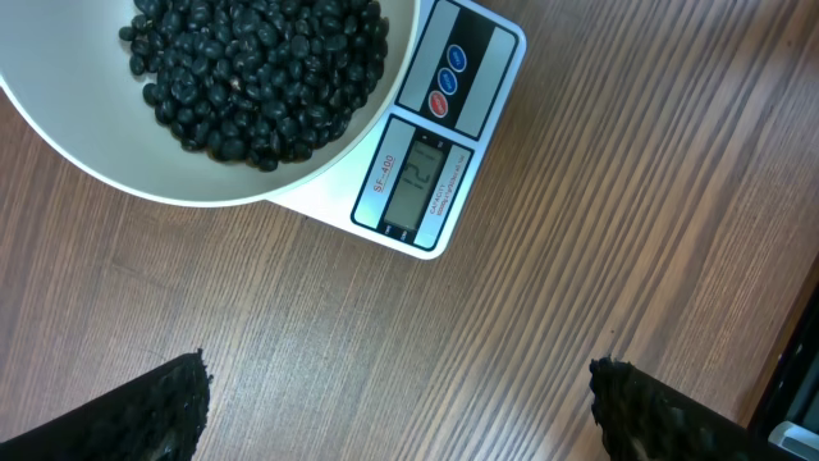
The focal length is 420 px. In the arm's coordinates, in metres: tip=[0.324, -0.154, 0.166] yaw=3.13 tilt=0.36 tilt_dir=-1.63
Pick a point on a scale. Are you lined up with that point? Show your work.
Scale: pixel (390, 194)
Where the gripper would land: (403, 258)
Error right in the picture: about -0.008 m
Error up in the picture: about 0.042 m
Picture right, in the arm's axes = (cos(yaw), sin(yaw)) = (cos(3.13), sin(3.13)) = (-1.000, 0.012)
Picture up, in the arm's axes = (-sin(yaw), cos(yaw)) = (-0.012, -1.000)
Move = error right * picture right + error up * picture up = -0.008 * (-1.000, 0.012) + 0.042 * (-0.012, -1.000) = (0.007, -0.042) m
Target = tip + move = (0.324, -0.154) + (0.007, -0.042) = (0.331, -0.196) m
Distance to move = sqrt(0.007^2 + (-0.042)^2) = 0.043 m
Lined up (within 0.02 m)? 0.043 >= 0.02, so no
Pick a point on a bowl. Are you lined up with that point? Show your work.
Bowl: pixel (72, 87)
Where the gripper would land: (403, 258)
Error right in the picture: about -0.147 m
Error up in the picture: about 0.087 m
Picture right, in the arm's axes = (cos(yaw), sin(yaw)) = (cos(3.13), sin(3.13)) = (-1.000, 0.012)
Picture up, in the arm's axes = (-sin(yaw), cos(yaw)) = (-0.012, -1.000)
Move = error right * picture right + error up * picture up = -0.147 * (-1.000, 0.012) + 0.087 * (-0.012, -1.000) = (0.146, -0.089) m
Target = tip + move = (0.324, -0.154) + (0.146, -0.089) = (0.470, -0.243) m
Distance to move = sqrt(0.146^2 + (-0.089)^2) = 0.171 m
Lined up (within 0.02 m)? 0.171 >= 0.02, so no
